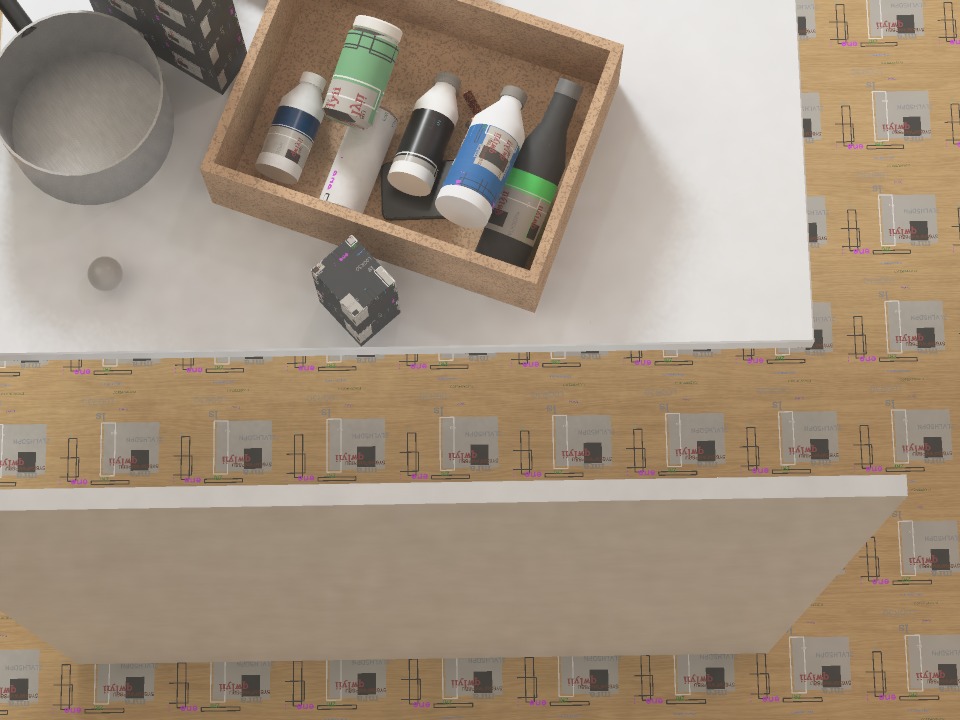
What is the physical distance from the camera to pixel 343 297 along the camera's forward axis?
2.552 m

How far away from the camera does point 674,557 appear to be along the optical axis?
246.0 cm

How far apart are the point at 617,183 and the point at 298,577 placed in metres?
0.597

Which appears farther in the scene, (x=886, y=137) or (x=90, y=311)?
(x=886, y=137)

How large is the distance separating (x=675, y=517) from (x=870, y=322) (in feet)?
4.042

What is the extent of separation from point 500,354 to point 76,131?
2.816 feet

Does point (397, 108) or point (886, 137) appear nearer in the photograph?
point (397, 108)

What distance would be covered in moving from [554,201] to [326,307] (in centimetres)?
29.4

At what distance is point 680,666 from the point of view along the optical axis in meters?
3.264

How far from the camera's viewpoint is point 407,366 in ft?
11.073

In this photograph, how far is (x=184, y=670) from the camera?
326.8 centimetres

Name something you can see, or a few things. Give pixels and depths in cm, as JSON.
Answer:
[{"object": "pot", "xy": [82, 105], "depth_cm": 274.4}]

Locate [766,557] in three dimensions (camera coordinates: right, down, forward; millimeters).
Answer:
(305, 210, 2469)

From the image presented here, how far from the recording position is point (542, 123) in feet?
8.691

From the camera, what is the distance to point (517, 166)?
263.9 centimetres

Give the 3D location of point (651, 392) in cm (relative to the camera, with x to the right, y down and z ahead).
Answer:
(24.9, 4.7, 336.2)

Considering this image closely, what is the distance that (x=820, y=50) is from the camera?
3491 millimetres

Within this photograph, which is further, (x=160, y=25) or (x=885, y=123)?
(x=885, y=123)
